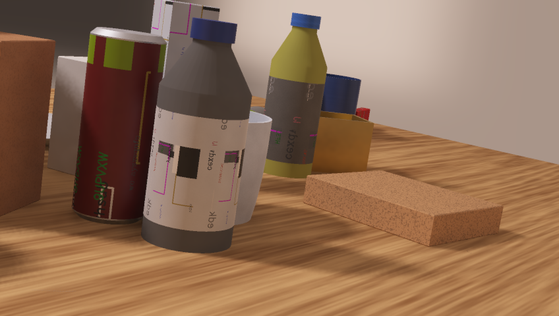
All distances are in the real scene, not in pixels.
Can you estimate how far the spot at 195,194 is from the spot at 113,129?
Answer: 7.8 centimeters
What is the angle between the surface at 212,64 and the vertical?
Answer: 31°
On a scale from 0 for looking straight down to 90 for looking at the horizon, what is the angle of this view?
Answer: 80°
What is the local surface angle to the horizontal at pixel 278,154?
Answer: 90°
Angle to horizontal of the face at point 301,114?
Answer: 90°
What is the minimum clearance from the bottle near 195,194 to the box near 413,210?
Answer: 14.6 centimeters
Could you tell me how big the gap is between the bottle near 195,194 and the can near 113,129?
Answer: 1.0 centimeters
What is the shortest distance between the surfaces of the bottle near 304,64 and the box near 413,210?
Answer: 7.6 centimeters
